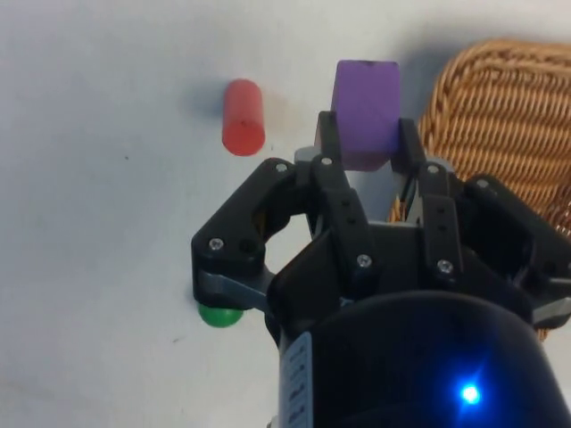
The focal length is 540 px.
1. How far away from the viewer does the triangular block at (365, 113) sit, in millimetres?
218
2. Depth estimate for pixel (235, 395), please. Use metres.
0.633
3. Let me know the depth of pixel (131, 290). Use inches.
20.3
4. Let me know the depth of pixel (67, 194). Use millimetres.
444
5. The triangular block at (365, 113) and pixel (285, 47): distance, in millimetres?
186
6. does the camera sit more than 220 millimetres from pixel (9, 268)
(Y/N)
Y
